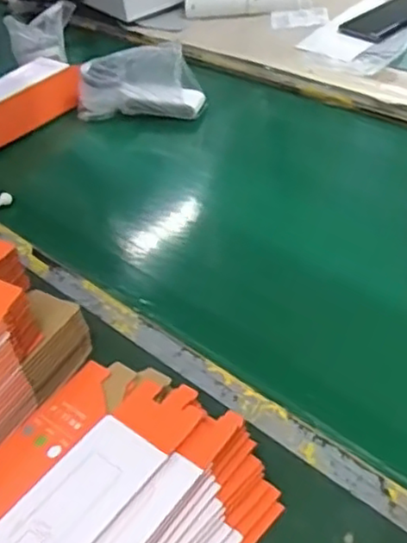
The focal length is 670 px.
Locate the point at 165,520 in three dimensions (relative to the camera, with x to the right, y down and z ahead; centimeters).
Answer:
(-2.3, 15.4, 42.8)

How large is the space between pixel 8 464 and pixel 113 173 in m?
0.625

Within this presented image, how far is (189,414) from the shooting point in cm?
47.7

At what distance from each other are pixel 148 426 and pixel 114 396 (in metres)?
0.042

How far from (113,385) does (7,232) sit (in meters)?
0.292

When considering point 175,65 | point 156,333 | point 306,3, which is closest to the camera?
point 156,333

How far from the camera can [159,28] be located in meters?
1.065

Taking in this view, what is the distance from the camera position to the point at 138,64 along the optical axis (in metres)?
0.867

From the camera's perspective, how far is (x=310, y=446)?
484 mm

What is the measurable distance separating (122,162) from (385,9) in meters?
0.470

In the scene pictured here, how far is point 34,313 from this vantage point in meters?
0.530

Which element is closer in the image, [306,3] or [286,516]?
[286,516]

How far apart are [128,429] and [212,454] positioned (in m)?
0.062

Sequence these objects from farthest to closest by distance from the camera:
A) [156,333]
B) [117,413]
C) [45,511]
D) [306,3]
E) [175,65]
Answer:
[306,3], [175,65], [156,333], [117,413], [45,511]

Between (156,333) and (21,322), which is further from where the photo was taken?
(156,333)

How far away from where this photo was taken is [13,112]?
0.851 m

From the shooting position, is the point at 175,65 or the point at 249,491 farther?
the point at 175,65

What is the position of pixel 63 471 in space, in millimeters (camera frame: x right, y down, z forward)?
(-93, 132, 462)

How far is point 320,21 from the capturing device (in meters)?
0.994

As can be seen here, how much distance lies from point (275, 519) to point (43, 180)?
60.8 centimetres

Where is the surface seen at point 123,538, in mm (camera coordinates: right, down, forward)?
(-48, 161, 421)

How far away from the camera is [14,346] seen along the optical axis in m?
0.518

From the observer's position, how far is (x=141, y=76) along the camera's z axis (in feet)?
2.821
